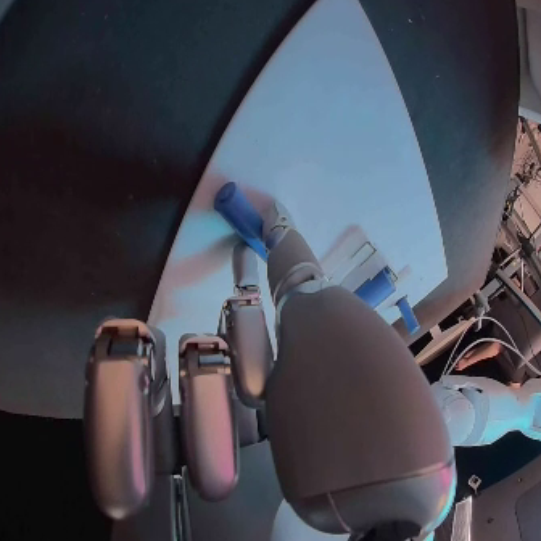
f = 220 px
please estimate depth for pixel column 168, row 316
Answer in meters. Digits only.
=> 0.162
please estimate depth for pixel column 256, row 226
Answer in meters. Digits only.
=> 0.123
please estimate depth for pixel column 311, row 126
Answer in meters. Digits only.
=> 0.105
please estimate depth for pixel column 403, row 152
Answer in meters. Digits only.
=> 0.126
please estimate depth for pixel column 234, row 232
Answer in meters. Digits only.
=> 0.134
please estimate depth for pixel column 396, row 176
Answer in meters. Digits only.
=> 0.138
